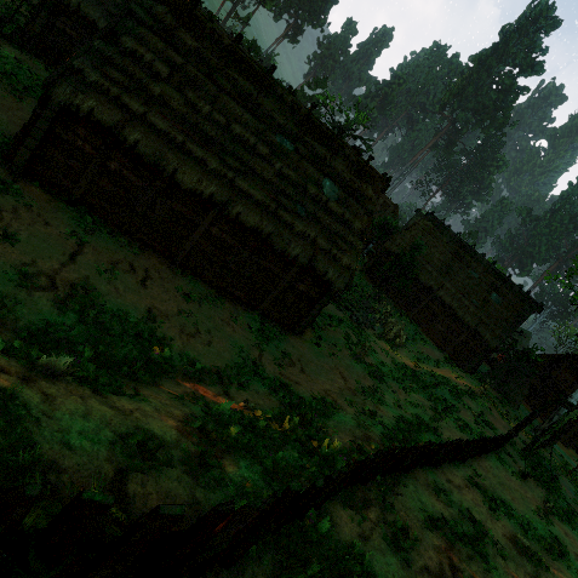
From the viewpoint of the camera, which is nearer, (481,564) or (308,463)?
(308,463)

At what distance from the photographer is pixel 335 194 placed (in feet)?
54.5

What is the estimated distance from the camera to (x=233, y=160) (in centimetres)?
1426

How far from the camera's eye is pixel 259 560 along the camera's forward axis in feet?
18.8

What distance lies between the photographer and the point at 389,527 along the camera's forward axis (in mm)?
8503

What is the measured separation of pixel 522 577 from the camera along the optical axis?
34.2ft

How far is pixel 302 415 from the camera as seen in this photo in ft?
37.8

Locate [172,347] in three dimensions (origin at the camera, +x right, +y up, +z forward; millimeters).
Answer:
(-3246, -1609, 11637)

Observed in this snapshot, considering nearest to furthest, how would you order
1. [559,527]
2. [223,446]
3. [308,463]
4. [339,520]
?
[223,446] < [339,520] < [308,463] < [559,527]

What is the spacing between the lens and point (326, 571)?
6322 millimetres

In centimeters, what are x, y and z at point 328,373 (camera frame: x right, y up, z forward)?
(175, -347, 1636)

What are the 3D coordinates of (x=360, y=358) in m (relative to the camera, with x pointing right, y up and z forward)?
(3.66, -3.39, 19.42)

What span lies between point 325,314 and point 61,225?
45.7 feet

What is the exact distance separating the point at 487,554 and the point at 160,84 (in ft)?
56.4

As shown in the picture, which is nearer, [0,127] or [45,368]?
[45,368]

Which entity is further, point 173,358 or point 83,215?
point 83,215

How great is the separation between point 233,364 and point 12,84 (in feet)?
51.2

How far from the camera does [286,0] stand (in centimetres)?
6417

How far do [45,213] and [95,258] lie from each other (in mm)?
2082

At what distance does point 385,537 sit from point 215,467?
14.3 feet

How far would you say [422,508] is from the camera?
10224 mm

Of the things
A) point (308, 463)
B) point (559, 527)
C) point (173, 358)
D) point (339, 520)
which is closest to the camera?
point (339, 520)

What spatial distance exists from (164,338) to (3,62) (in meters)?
14.7
